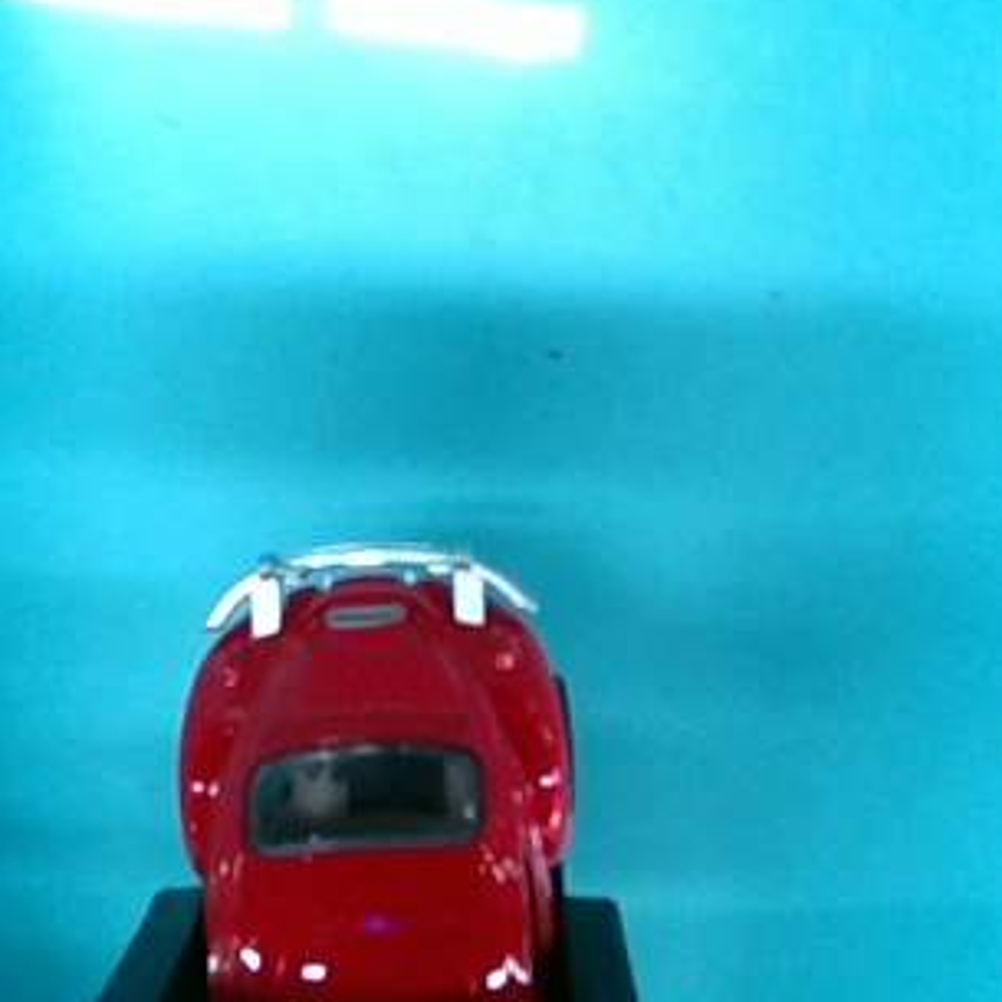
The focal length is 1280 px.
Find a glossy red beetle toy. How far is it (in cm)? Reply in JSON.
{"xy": [376, 878], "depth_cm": 13.4}
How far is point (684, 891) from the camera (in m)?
0.249
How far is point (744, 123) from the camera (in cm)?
21.0
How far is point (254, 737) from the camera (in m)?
0.145
